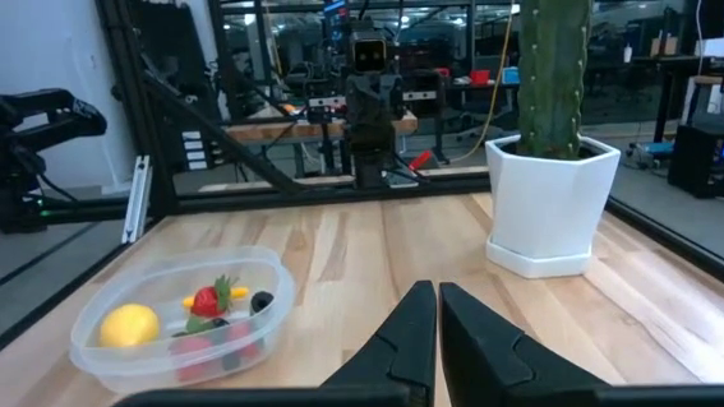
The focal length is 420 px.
Q1. To grab the white pot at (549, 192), do I steer left or right?
A1. right

Q2. Do we move right or left to line up with the red strawberry at (185, 345)?
A2. left

Q3. Project the fingertip-to-white pot vector onto the approach axis: how long is it?
A3. about 320 mm

Q4. Where's the lemon relative to you, gripper frame, all three ways?
A4. left by 246 mm, down by 149 mm and forward by 202 mm

Q5. If I want the jaws centered on the red strawberry at (185, 345) vertically in the wrist view, how far up or down do I go?
A5. down by 136 mm

Q6. Question for the scene: gripper goes 67 mm ahead in its facing direction — is the red strawberry at (185, 345) still beyond it?
A6. yes

